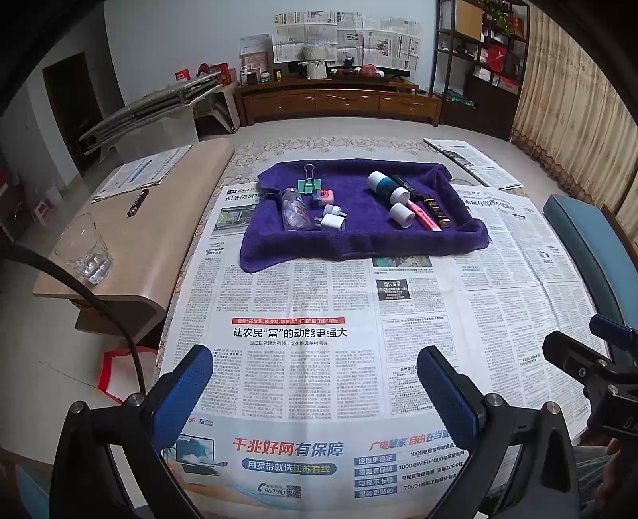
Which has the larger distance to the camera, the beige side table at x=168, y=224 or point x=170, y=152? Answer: point x=170, y=152
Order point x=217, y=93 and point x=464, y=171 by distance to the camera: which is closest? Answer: point x=464, y=171
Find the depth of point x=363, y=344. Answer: 0.262 m
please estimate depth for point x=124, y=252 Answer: 0.306 m
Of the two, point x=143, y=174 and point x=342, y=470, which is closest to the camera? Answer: point x=342, y=470
